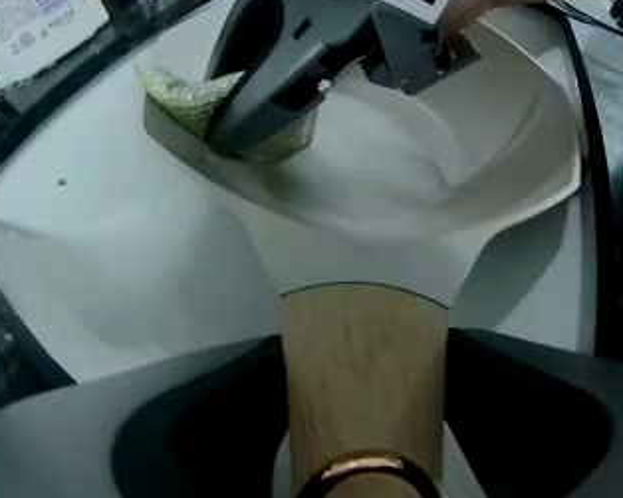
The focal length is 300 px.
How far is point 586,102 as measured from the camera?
0.14 metres

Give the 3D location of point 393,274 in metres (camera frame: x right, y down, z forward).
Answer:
(0.029, 0.010, 0.105)

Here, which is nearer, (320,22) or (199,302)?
(320,22)

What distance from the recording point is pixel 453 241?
114 mm

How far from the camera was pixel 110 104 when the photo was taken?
17.3cm

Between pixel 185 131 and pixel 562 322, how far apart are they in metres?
0.21

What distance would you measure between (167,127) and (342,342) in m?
0.14

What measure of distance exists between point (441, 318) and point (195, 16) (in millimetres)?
268

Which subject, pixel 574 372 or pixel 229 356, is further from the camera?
pixel 229 356

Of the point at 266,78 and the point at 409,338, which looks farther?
the point at 266,78

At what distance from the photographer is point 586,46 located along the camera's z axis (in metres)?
0.16

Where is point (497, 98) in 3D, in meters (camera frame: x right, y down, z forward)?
(0.150, -0.120, 0.194)

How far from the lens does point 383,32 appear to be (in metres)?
0.10

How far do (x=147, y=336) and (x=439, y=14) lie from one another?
7.98 inches

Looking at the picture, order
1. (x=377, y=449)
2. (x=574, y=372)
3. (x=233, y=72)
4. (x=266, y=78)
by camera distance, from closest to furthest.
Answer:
(x=574, y=372) < (x=377, y=449) < (x=266, y=78) < (x=233, y=72)

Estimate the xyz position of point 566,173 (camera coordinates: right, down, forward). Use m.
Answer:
(0.140, -0.037, 0.127)

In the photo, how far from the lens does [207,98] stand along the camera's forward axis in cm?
15.6

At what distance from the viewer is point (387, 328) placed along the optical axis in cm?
8.9

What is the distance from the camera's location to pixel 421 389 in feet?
0.26

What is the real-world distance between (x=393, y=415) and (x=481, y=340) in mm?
32

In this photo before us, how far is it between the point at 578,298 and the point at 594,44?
0.895ft

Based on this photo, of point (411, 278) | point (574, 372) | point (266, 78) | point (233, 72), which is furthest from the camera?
point (233, 72)

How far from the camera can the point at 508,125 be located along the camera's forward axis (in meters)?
0.19
